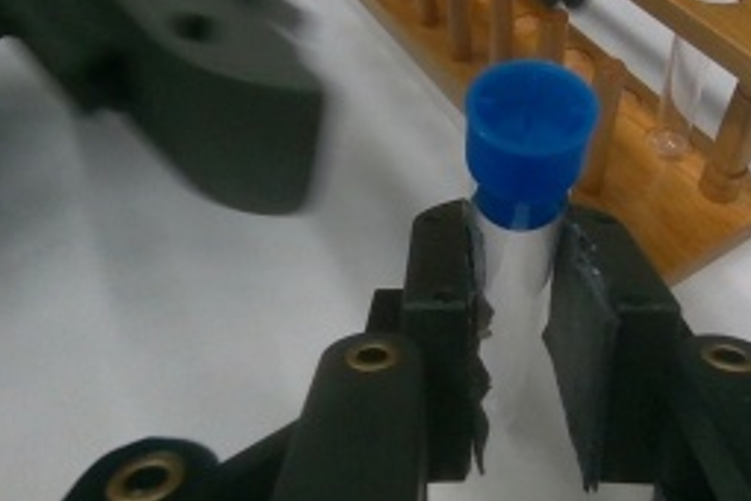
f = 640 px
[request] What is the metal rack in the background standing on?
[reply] The rack is made of wood, not metal, and it stands on a white surface.
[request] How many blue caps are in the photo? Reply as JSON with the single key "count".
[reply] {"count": 1}
[request] how far away is the wooden rack at (699, 19) from the camera in this shot
Measure in inches. Reply in plain English.
[reply] The camera is 7.3 inches from the wooden rack at (699, 19).
[request] Length of the cap at (531, 142) (longest side) in inches? Reply in plain English.
[reply] I'd guess 0.8 inches.
[request] Measure the width of the cap at (531, 142) from the image. Measure in inches. Reply in plain English.
[reply] It measures about 0.5 inches.
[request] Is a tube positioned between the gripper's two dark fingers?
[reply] Yes, a tube is between the gripper's two dark fingers.
